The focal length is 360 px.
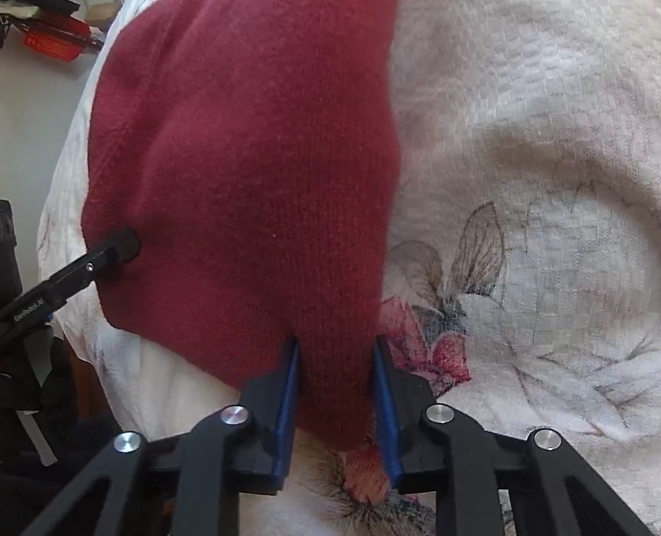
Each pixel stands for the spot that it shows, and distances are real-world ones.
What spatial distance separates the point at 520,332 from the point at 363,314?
0.167ft

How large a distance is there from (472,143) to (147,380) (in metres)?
0.264

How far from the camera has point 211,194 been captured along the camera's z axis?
14.0 centimetres

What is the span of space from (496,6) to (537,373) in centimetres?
12.7

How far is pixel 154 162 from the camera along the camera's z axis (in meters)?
0.171

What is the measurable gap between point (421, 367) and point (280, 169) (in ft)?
0.274

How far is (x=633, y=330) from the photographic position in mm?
72

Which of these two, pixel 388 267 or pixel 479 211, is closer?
pixel 479 211

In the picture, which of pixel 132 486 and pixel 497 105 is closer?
pixel 132 486

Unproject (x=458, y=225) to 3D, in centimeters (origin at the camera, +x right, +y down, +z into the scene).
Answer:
(4.2, -1.4, 11.2)

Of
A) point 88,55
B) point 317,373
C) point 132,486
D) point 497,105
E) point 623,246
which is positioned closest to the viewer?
point 132,486

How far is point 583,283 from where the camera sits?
0.084 meters

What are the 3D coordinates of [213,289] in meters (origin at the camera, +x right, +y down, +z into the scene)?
(-0.055, 0.010, 0.160)

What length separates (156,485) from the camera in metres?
0.064

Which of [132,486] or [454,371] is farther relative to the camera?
[454,371]

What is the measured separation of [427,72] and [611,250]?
0.090 meters

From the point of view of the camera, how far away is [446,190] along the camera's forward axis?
115 millimetres

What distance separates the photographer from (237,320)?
0.151m

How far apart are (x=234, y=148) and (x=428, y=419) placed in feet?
0.376

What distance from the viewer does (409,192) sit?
124 millimetres

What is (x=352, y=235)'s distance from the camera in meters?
0.114

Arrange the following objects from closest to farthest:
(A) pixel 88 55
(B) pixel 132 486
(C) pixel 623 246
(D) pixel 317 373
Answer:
(B) pixel 132 486 → (C) pixel 623 246 → (D) pixel 317 373 → (A) pixel 88 55

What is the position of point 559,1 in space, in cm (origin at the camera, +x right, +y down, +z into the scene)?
(7.8, -9.0, 7.7)
